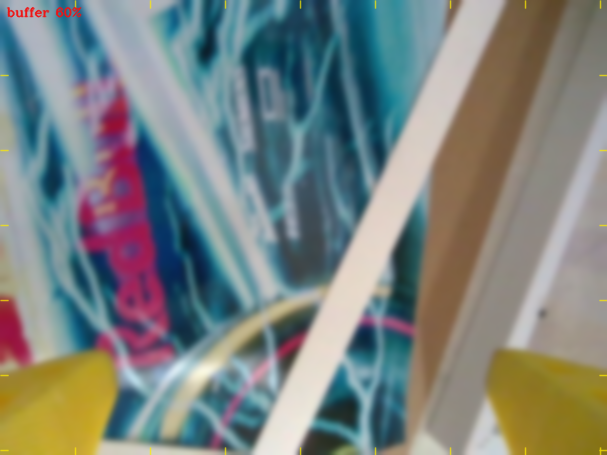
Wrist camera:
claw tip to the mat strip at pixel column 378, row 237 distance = 0.096 m
